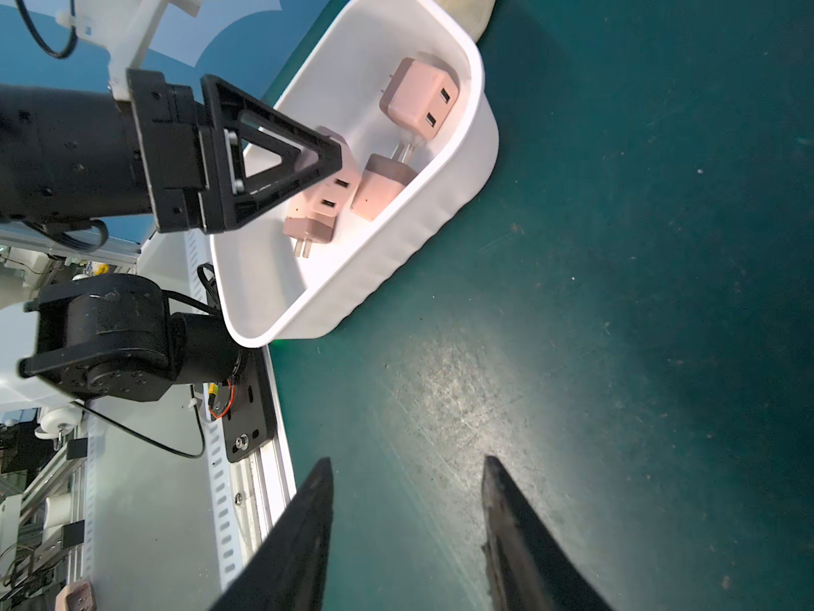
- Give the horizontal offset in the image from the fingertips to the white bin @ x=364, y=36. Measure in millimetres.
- left: 32 mm
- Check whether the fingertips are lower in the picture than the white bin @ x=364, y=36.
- yes
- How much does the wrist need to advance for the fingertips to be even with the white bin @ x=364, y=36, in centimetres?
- 24 cm
